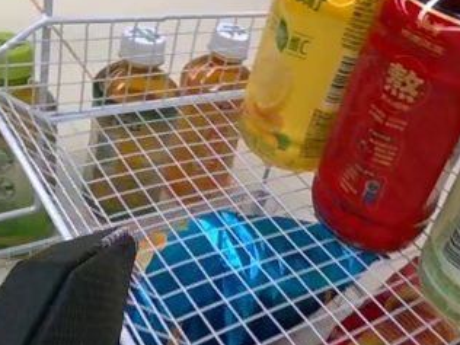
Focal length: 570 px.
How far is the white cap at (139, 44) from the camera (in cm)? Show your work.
Actual span ≈ 2.7 cm
Endpoints: (122, 42), (165, 49)
Span in pixels = sqrt((165 - 122)^2 + (49 - 42)^2) = 44 px
Distance = focal length * actual span / span in pixels = 570 * 2.7 / 44 = 35.0 cm
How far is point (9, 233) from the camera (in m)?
0.361
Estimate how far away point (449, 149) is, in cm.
23.8
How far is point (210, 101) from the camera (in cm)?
33.5
